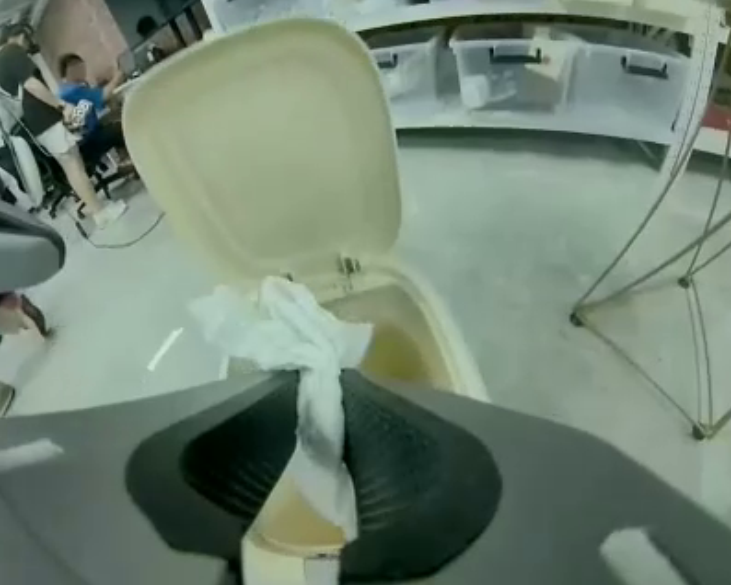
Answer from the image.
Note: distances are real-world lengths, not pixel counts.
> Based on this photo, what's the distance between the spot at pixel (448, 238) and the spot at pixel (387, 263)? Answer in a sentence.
The estimated distance from the spot at pixel (387, 263) to the spot at pixel (448, 238) is 0.600 m.
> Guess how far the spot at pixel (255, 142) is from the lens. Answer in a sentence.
The camera is separated from the spot at pixel (255, 142) by 0.166 m.
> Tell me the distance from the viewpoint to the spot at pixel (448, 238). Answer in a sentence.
The scene depth at the spot at pixel (448, 238) is 0.827 m.
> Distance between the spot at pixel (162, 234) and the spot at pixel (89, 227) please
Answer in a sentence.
The spot at pixel (162, 234) and the spot at pixel (89, 227) sit about 1.107 m from each other.
